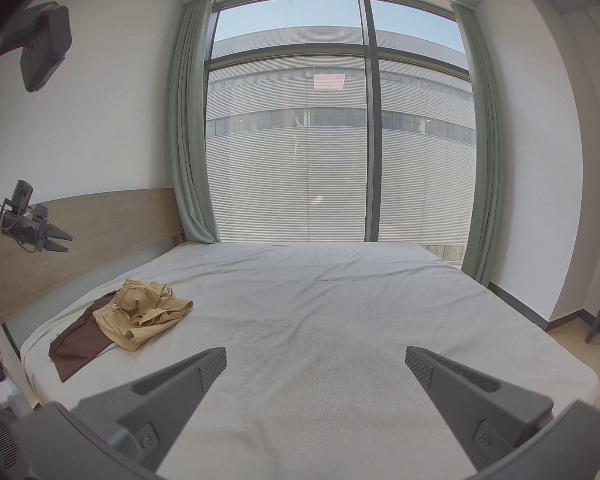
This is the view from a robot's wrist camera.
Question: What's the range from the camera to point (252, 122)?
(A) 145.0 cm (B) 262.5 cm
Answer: A

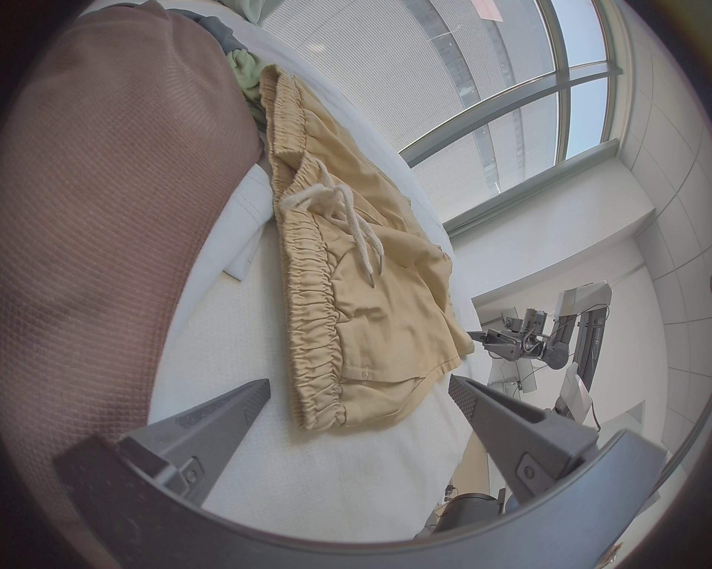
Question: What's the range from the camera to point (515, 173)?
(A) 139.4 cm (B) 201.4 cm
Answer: A

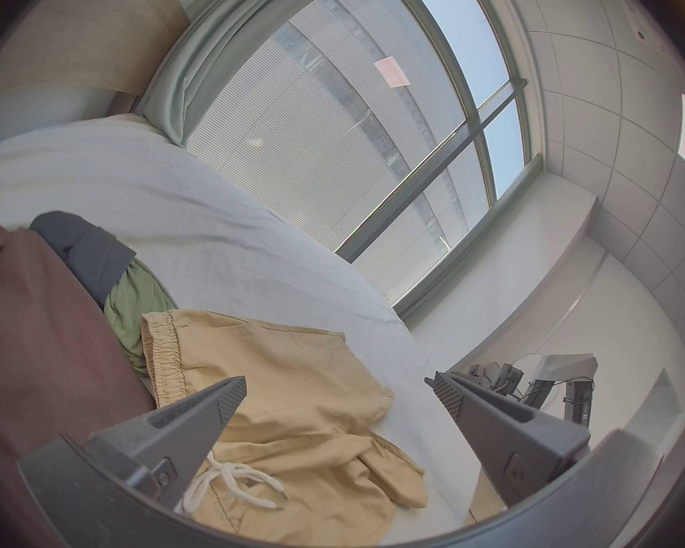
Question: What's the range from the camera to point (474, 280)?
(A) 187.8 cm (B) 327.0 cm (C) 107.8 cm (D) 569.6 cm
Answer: A

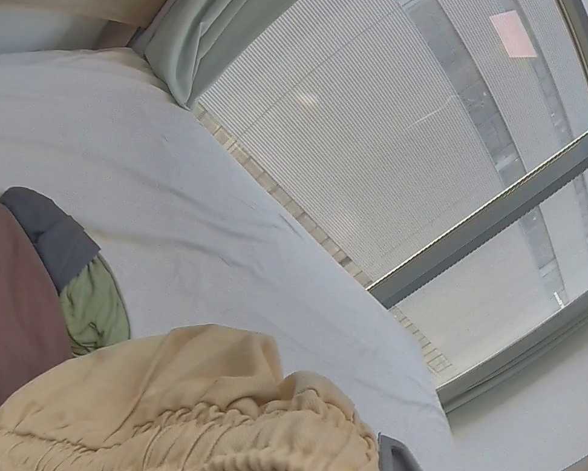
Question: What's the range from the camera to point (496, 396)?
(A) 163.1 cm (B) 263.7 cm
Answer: A

